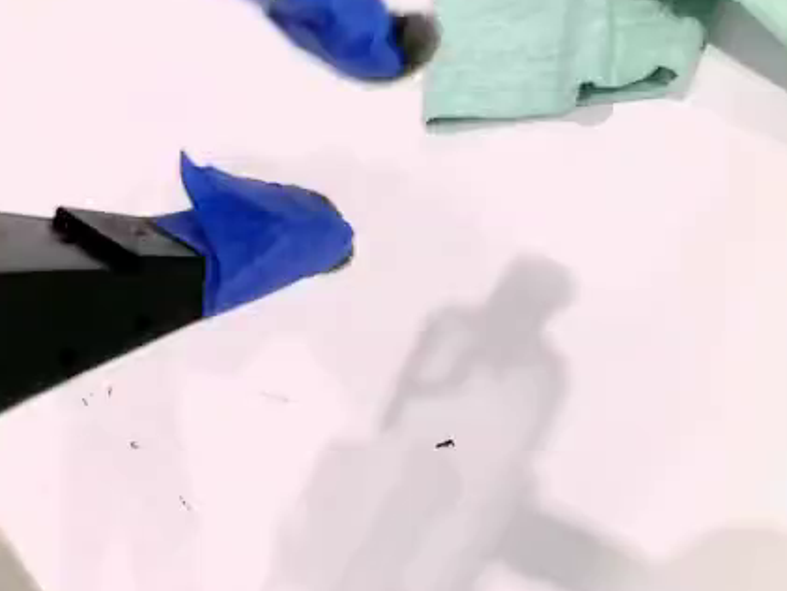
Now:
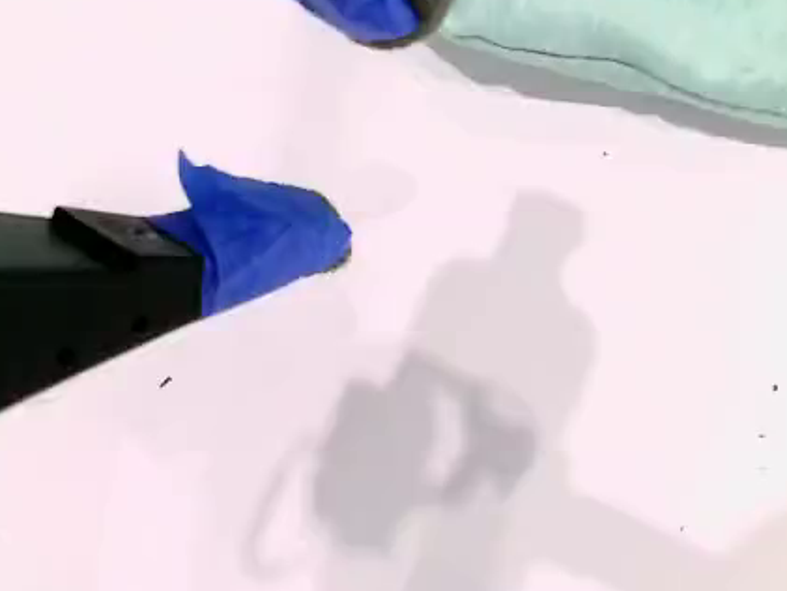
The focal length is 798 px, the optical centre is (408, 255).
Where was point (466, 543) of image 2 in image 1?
out of view
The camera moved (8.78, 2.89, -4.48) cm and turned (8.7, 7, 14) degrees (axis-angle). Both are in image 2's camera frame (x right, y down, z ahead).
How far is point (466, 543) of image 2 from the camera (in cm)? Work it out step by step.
Same point in image 1: out of view, so can't triangulate
Depth ≈ 18.7 cm
